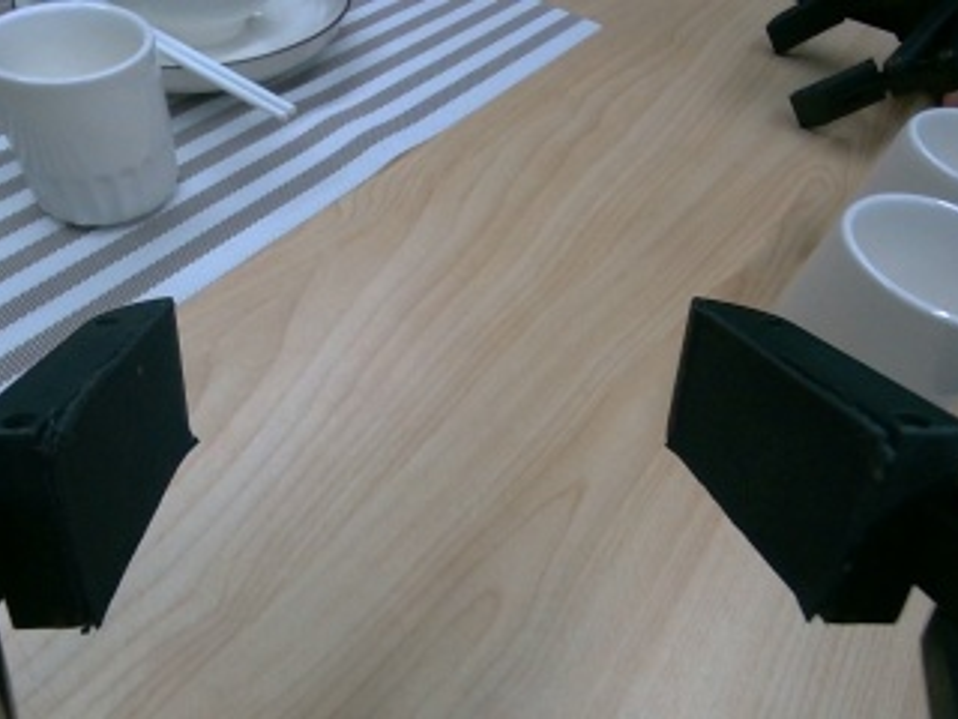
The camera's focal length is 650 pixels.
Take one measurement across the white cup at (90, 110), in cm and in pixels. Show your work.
True span ~ 5.9 cm
Edge pixels: (5, 129), (163, 95)
Span in pixels = sqrt((163 - 5)**2 + (129 - 95)**2) = 162 px
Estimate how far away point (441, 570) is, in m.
0.195
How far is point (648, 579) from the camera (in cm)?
19.9
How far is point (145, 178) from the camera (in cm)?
26.6
